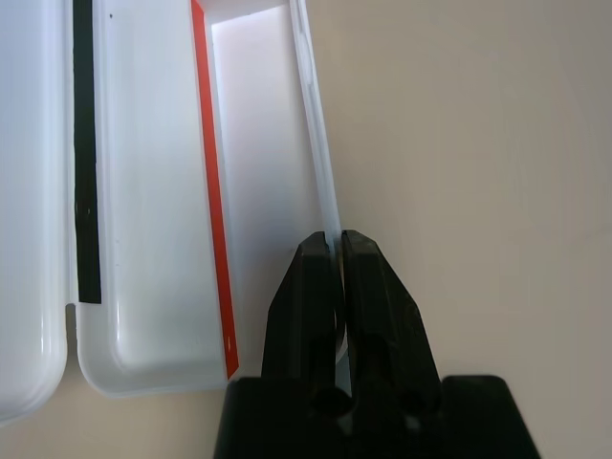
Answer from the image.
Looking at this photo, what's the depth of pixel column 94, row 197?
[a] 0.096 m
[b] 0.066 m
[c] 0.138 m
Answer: [c]
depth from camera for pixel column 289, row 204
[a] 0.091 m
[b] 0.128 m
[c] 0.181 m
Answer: [b]
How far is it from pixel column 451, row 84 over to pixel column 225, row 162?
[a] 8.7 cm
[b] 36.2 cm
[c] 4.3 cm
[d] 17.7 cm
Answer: [a]
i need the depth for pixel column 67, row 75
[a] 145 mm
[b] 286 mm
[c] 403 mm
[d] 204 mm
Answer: [a]
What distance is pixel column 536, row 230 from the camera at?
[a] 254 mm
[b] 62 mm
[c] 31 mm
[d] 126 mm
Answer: [d]
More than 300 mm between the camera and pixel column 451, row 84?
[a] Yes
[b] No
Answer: [b]
